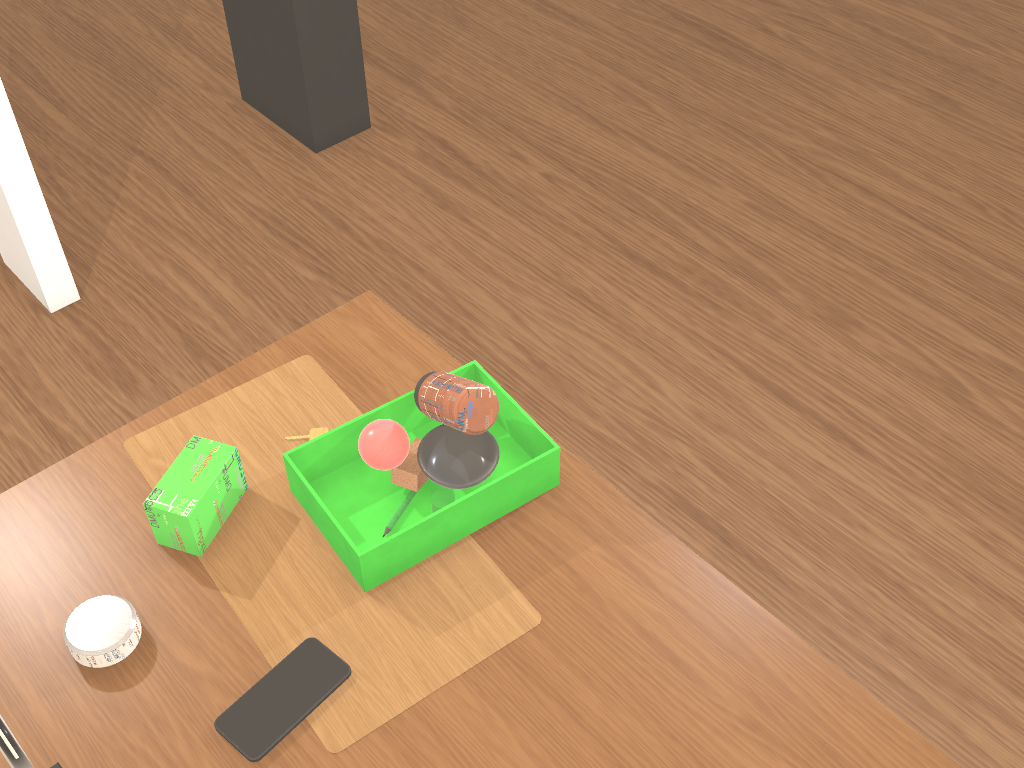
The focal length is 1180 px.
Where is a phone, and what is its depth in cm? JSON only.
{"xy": [282, 699], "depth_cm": 135.6}
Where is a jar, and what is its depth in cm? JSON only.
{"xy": [457, 402], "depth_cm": 148.5}
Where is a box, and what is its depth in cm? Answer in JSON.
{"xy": [196, 495], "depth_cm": 147.2}
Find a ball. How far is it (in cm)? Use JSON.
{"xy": [383, 444], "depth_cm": 150.5}
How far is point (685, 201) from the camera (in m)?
3.10
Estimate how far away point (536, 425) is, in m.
1.56
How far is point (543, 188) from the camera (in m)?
3.15
